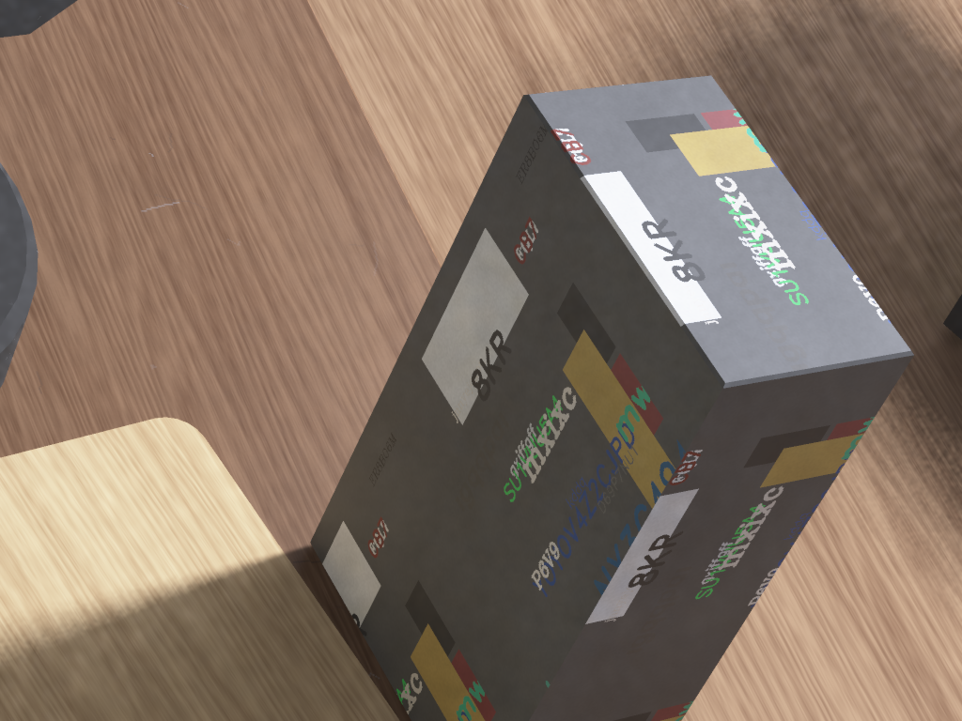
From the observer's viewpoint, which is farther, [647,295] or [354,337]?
[354,337]

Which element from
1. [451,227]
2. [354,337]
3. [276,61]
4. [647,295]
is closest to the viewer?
[647,295]

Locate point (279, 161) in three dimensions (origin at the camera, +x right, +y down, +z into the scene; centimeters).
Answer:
(-6.2, -6.1, 96.2)

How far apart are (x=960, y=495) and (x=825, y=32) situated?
0.52 metres

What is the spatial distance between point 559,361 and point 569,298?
0.055 ft

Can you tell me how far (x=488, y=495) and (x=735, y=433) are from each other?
8.7cm

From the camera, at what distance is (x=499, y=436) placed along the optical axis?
2.535ft

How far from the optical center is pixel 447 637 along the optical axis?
2.639 feet

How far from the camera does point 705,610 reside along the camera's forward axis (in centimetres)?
77.9

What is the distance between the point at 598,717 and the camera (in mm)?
796

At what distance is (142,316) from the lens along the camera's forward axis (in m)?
0.90

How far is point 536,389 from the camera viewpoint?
2.483 feet

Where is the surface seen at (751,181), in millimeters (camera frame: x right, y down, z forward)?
(64, -43, 751)

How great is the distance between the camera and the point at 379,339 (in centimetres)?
92.2

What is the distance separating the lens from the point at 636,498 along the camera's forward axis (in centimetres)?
72.9

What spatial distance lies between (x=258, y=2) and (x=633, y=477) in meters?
0.33

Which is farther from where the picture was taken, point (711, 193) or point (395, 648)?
point (395, 648)
